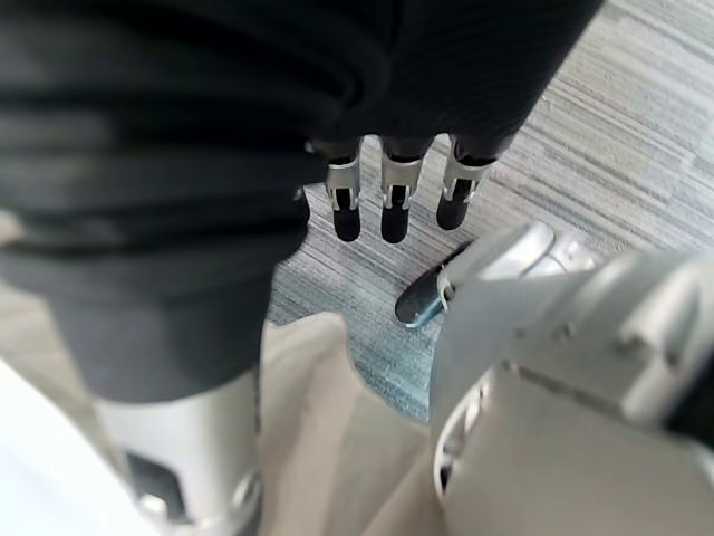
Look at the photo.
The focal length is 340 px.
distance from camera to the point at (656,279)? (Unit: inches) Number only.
4.0
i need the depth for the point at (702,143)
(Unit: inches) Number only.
21.6
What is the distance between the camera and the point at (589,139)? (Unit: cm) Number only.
56.3
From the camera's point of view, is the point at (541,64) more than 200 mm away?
no
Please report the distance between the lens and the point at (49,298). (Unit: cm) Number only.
5.4
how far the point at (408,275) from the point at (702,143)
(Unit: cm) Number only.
53.9
